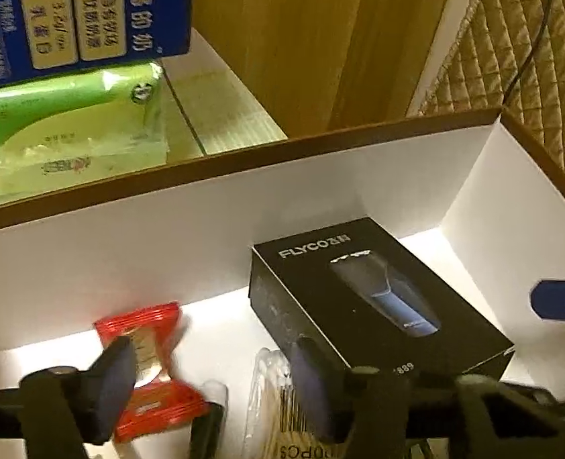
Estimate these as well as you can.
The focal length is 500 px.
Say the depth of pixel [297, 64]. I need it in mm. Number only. 656
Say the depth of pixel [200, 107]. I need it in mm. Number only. 403
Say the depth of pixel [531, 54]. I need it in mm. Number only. 567
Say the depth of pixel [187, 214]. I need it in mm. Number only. 224
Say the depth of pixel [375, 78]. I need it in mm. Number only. 775
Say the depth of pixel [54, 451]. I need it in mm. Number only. 65
